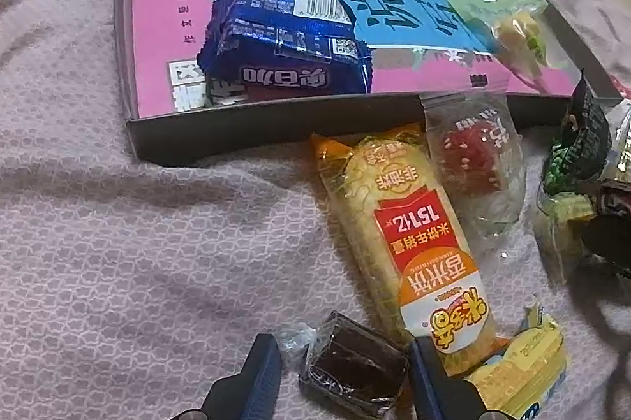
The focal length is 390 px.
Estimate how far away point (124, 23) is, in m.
0.12
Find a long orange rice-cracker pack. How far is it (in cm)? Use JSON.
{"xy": [408, 241], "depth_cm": 12.2}
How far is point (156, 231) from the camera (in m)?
0.11
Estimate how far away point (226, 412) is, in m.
0.08
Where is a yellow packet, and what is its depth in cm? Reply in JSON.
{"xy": [522, 369], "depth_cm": 11.8}
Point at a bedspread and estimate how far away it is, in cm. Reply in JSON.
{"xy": [37, 222], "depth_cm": 9.2}
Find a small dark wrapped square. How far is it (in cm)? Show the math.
Location: (353, 373)
Edges: (307, 346), (401, 392)
Size in pixels = sqrt((401 - 307)**2 + (392 - 346)**2) = 105 px
Actual size ~ 3.0 cm
Depth = focal length * actual size / size in pixels = 390 * 3.0 / 105 = 11.1 cm
